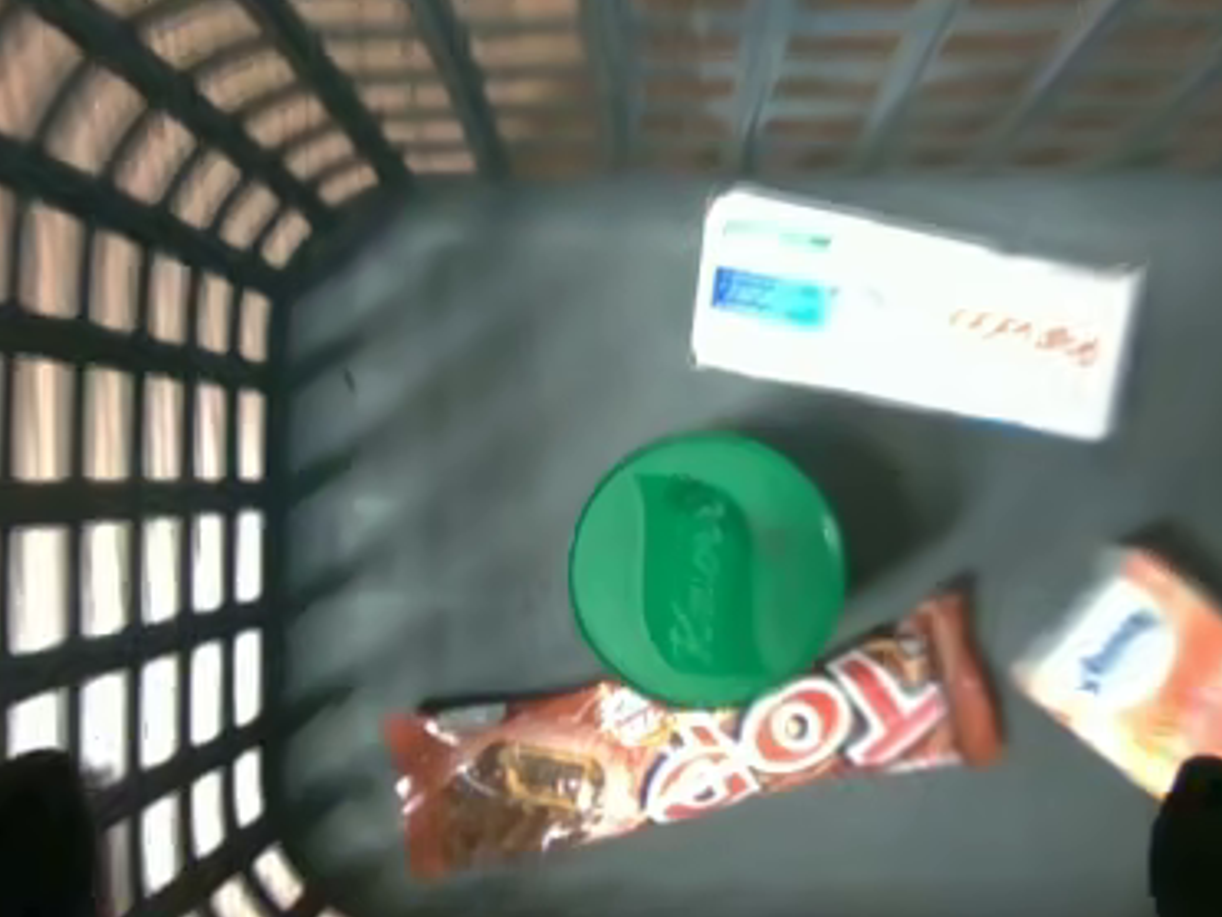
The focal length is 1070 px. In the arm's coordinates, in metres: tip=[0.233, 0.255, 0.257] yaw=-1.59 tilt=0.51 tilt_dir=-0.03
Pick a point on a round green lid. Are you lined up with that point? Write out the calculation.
Round green lid: pixel (704, 550)
Going straight down, the gripper lands at: (617, 620)
Offset right in the picture ≈ 0.021 m
Offset up in the picture ≈ 0.016 m
Picture right, in the arm's axes = (cos(yaw), sin(yaw)) = (cos(-1.59), sin(-1.59)) = (-0.019, -1.000)
Picture up, in the arm's axes = (-sin(yaw), cos(yaw)) = (1.000, -0.019)
Move = offset right × picture right + offset up × picture up = 0.021 × (-0.019, -1.000) + 0.016 × (1.000, -0.019) = (0.016, -0.021) m
Goal = tip + move = (0.233, 0.255) + (0.016, -0.021) = (0.249, 0.234) m
Distance to move = √(0.016² + (-0.021)²) = 0.026 m
Lined up (within 0.02 m)? 0.026 ≥ 0.02, so no
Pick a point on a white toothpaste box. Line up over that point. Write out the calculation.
White toothpaste box: pixel (852, 304)
Going straight down, the gripper lands at: (617, 620)
Offset right in the picture ≈ 0.071 m
Offset up in the picture ≈ 0.087 m
Picture right, in the arm's axes = (cos(yaw), sin(yaw)) = (cos(-1.59), sin(-1.59)) = (-0.019, -1.000)
Picture up, in the arm's axes = (-sin(yaw), cos(yaw)) = (1.000, -0.019)
Move = offset right × picture right + offset up × picture up = 0.071 × (-0.019, -1.000) + 0.087 × (1.000, -0.019) = (0.086, -0.073) m
Goal = tip + move = (0.233, 0.255) + (0.086, -0.073) = (0.319, 0.182) m
Distance to move = √(0.086² + (-0.073)²) = 0.113 m
Already lined up (within 0.02 m)? 0.113 ≥ 0.02, so no
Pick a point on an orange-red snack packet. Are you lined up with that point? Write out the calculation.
Orange-red snack packet: pixel (1157, 678)
Going straight down, the gripper lands at: (617, 620)
Offset right in the picture ≈ 0.155 m
Offset up in the picture ≈ -0.023 m
Picture right, in the arm's axes = (cos(yaw), sin(yaw)) = (cos(-1.59), sin(-1.59)) = (-0.019, -1.000)
Picture up, in the arm's axes = (-sin(yaw), cos(yaw)) = (1.000, -0.019)
Move = offset right × picture right + offset up × picture up = 0.155 × (-0.019, -1.000) + (-0.023) × (1.000, -0.019) = (-0.026, -0.155) m
Goal = tip + move = (0.233, 0.255) + (-0.026, -0.155) = (0.207, 0.100) m
Distance to move = √((-0.026)² + (-0.155)²) = 0.157 m
Lined up (within 0.02 m)? 0.157 ≥ 0.02, so no
